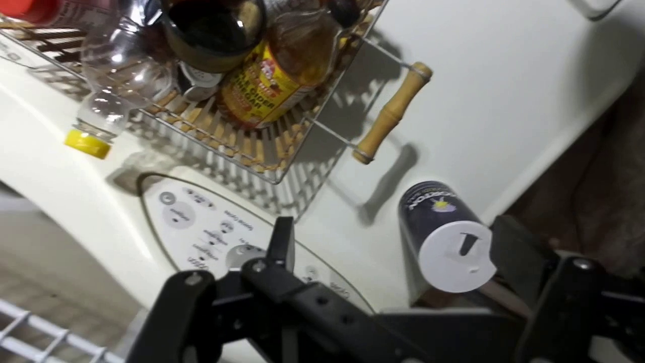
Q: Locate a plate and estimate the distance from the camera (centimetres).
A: no plate visible
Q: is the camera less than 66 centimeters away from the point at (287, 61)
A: yep
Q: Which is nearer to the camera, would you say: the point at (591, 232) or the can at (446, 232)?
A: can at (446, 232)
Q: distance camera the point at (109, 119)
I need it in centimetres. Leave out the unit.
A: 33.2
